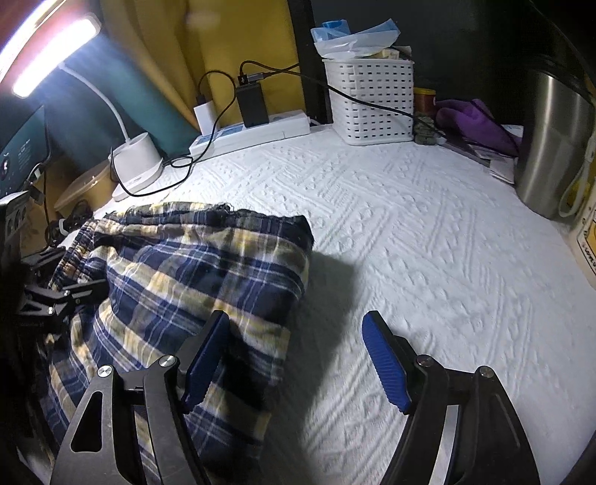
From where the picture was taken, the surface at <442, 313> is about 4.5 inches away.
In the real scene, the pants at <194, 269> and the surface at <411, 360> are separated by 4.6 inches, point to point.
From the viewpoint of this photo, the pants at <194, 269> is 4.8 inches away.
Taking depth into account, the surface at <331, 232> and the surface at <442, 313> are 3.9 inches apart.
